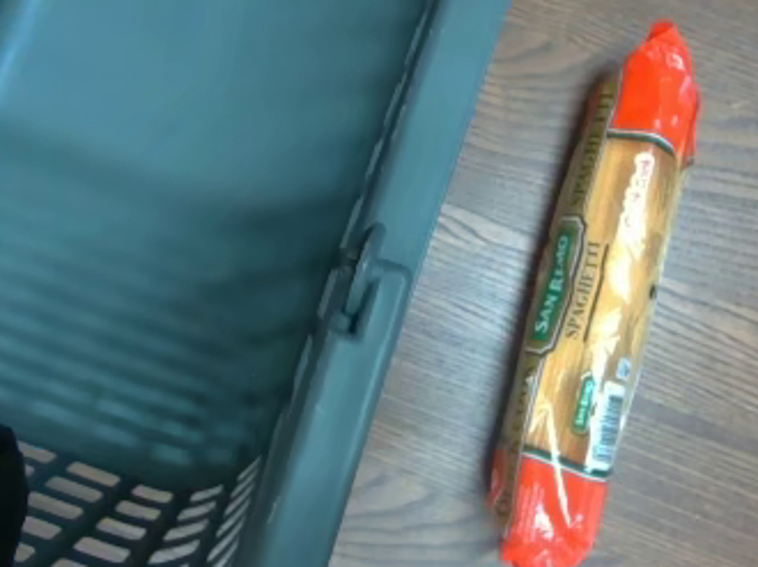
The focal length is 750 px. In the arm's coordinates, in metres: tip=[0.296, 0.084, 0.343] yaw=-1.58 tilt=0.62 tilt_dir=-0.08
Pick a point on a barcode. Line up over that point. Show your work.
Barcode: at (609, 428)
Spot straight below the gripper: (384, 410)
Offset right in the image ≈ 0.124 m
Offset up in the image ≈ -0.032 m
Image right, in the arm's axes = (cos(yaw), sin(yaw)) = (cos(-1.58), sin(-1.58)) = (-0.009, -1.000)
Image up, in the arm's axes = (-sin(yaw), cos(yaw)) = (1.000, -0.009)
Move = offset right × image right + offset up × image up = 0.124 × (-0.009, -1.000) + (-0.032) × (1.000, -0.009) = (-0.033, -0.124) m
Target = tip + move = (0.296, 0.084) + (-0.033, -0.124) = (0.263, -0.040) m
Distance to move = √((-0.033)² + (-0.124)²) = 0.128 m
Lined up before the move (within 0.02 m)? 0.128 ≥ 0.02, so no
